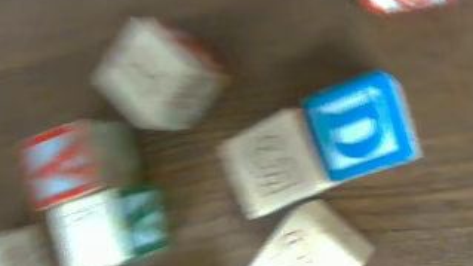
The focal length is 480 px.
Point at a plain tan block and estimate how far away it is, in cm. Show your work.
Position in the image: (269, 155)
Edge pixels: (230, 182), (311, 147)
Size in the image = √((311 - 230)² + (182 - 147)²) = 88 px
Actual size ≈ 3.3 cm
Depth = focal length × actual size / size in the image = 480 × 3.3 / 88 = 18.0 cm
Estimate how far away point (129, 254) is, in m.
0.196
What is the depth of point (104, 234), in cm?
19.5
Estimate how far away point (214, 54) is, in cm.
20.7
